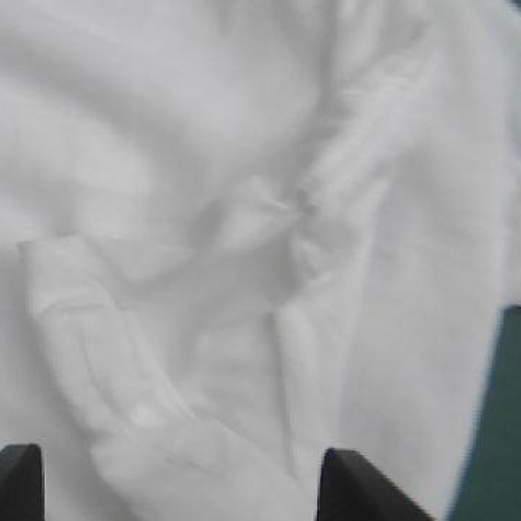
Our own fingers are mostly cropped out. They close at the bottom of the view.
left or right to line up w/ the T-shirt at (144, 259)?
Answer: Left.
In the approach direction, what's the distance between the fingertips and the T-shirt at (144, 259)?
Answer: 14.3 centimetres.
